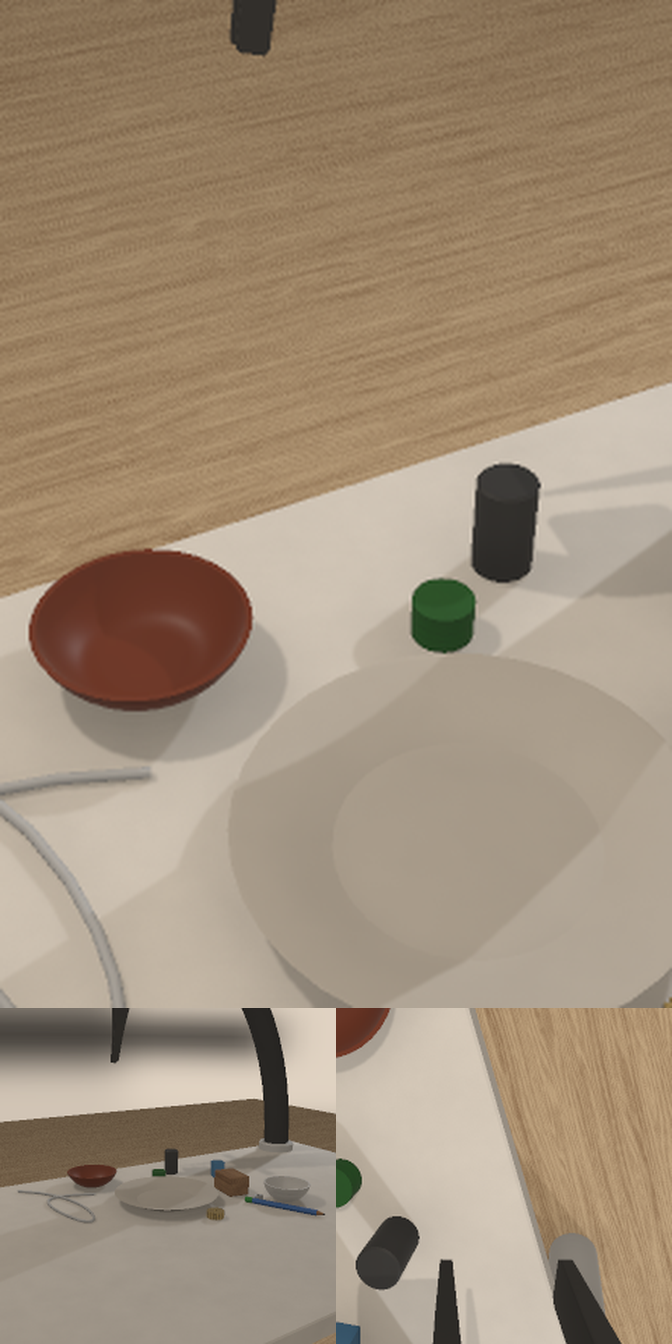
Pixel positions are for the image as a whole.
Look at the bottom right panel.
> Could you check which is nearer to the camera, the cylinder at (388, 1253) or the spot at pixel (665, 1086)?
The cylinder at (388, 1253)
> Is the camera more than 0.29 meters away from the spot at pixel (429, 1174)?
Yes
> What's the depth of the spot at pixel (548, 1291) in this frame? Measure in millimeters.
403 millimeters
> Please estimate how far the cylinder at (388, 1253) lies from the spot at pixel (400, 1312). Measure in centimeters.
9.3 centimeters
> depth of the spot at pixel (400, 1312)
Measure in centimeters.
42.2 centimeters
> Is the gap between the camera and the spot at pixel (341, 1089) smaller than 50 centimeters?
Yes
